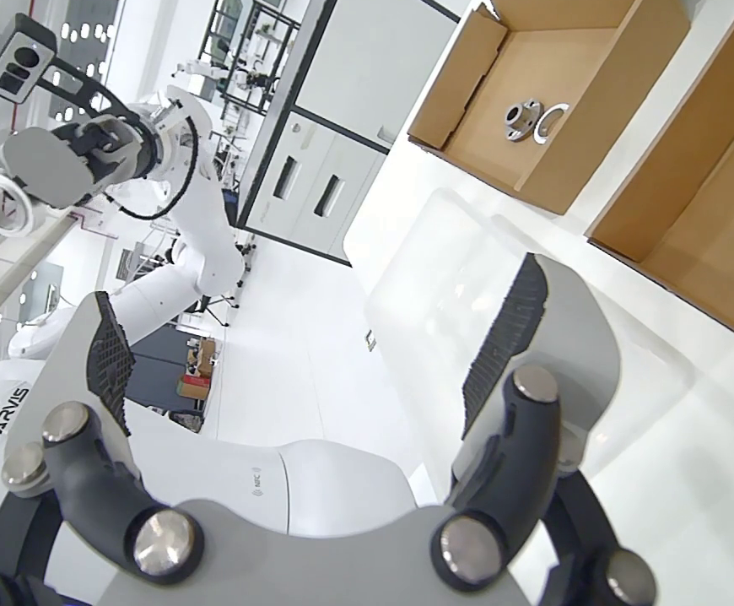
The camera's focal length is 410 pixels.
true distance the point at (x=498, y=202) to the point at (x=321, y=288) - 2.70 m
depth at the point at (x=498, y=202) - 0.54 m
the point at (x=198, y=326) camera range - 5.57 m
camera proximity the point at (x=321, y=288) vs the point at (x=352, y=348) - the point at (x=352, y=348)
